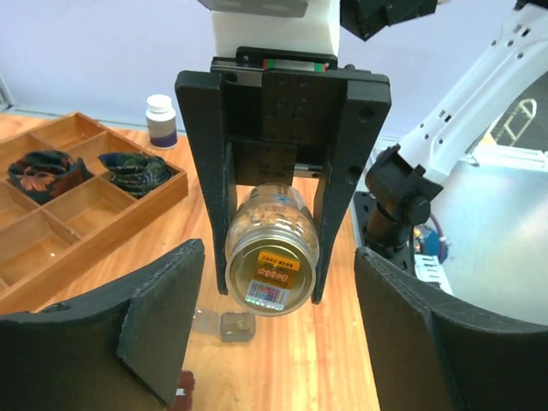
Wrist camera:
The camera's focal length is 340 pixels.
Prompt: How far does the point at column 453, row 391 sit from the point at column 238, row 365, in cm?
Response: 33.9 cm

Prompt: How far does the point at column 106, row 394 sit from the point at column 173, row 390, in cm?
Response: 4.8 cm

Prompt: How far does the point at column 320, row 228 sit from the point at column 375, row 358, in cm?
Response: 8.4 cm

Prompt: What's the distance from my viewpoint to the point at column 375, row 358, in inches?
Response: 4.5 in

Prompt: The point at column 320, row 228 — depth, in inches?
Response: 7.4 in

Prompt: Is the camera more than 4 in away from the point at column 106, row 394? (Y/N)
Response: N

